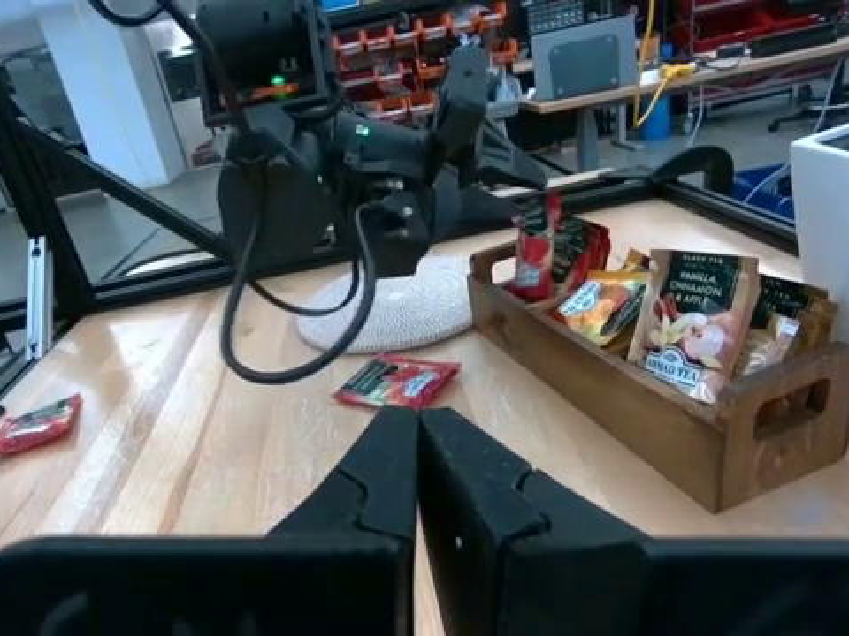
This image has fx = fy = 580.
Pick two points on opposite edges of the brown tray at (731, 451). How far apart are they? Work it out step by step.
Real span: about 22.4 cm
Edges: (491, 340), (846, 448)
Apparent span = sqrt((846 - 491)^2 + (448 - 340)^2) = 371 px
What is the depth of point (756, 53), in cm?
211.0
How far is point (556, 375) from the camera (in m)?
0.376
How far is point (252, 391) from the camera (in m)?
0.461
